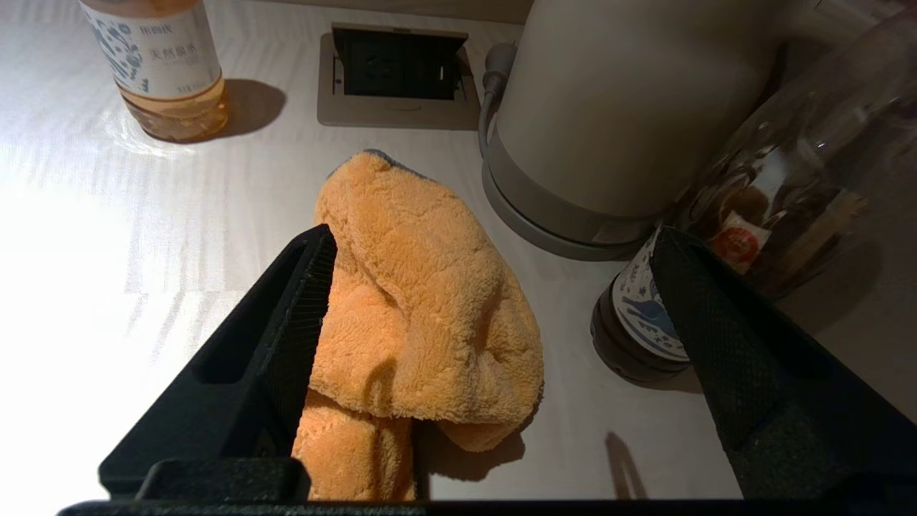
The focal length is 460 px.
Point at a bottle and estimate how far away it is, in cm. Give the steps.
Pixel: (154, 38)
Edge pixels: (114, 76), (214, 50)
Apparent size = √((214 - 114)² + (76 - 50)²) = 103 px
True size ≈ 6.2 cm
Depth = focal length · true size / apparent size = 460 · 6.2 / 103 = 27.7 cm
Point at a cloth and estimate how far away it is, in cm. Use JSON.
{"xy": [428, 355], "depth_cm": 16.3}
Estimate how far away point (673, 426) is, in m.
0.265
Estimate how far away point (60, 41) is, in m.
0.367
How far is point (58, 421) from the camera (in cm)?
21.4
